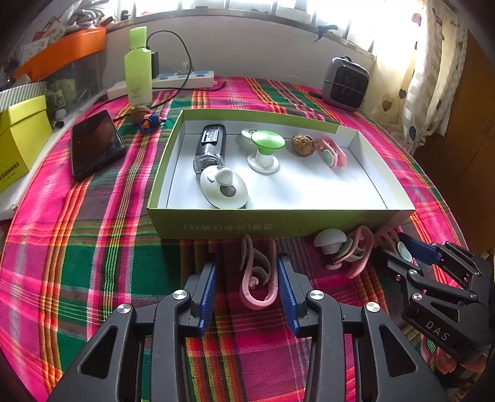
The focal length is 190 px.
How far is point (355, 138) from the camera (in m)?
0.234
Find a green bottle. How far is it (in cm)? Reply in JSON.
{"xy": [139, 67], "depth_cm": 20.9}
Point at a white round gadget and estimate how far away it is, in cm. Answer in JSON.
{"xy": [224, 189], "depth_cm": 14.0}
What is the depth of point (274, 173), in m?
0.190
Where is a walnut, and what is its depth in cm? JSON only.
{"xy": [303, 144], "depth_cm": 19.7}
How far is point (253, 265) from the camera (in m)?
0.131
